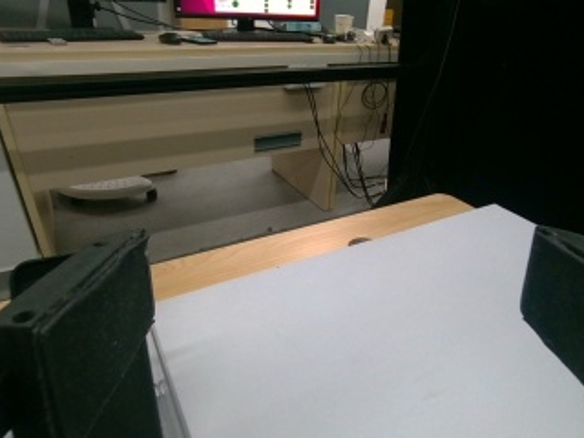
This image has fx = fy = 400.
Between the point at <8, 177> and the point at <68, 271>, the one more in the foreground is the point at <68, 271>.
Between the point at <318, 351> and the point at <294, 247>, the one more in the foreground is the point at <318, 351>.
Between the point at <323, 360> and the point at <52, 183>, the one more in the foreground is the point at <323, 360>.
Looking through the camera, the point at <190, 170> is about two hundred twenty-seven centimetres away.
